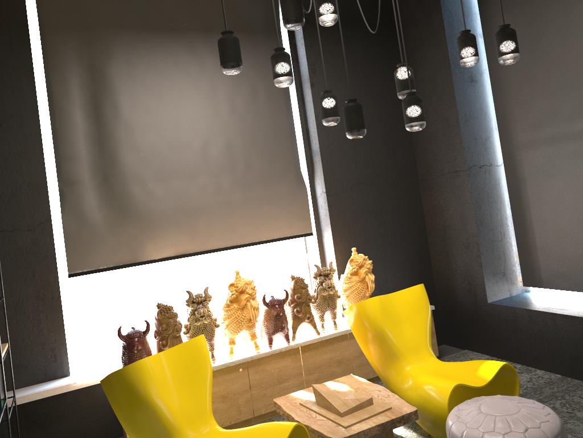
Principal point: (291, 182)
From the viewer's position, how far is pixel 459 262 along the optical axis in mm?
4799

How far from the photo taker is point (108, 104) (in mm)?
4171

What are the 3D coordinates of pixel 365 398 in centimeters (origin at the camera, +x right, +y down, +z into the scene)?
(46, 134, 313)

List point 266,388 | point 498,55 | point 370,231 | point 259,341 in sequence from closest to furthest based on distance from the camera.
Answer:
point 498,55
point 266,388
point 259,341
point 370,231

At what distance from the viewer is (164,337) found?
3.57 meters

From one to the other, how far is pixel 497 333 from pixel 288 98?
289 centimetres

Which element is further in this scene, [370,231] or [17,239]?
[370,231]

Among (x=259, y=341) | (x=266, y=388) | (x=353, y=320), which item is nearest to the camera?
(x=353, y=320)

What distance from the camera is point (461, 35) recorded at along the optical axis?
330 cm

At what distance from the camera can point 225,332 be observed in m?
3.89

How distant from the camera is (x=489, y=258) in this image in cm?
460

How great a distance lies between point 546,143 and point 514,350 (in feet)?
5.88

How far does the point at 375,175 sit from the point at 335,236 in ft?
2.51

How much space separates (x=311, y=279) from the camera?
509cm

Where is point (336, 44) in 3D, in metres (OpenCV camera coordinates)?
(0.44, -1.35, 4.94)

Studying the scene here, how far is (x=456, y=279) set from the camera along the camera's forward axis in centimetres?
486

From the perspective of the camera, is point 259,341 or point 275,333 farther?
point 259,341

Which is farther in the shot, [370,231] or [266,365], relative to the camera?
[370,231]

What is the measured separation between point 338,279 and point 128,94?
2.48 m

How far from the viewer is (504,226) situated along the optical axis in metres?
4.71

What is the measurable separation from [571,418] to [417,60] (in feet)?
10.9

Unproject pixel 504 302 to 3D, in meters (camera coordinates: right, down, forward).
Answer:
(1.89, 1.06, 4.47)

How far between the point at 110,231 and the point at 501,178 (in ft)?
11.6
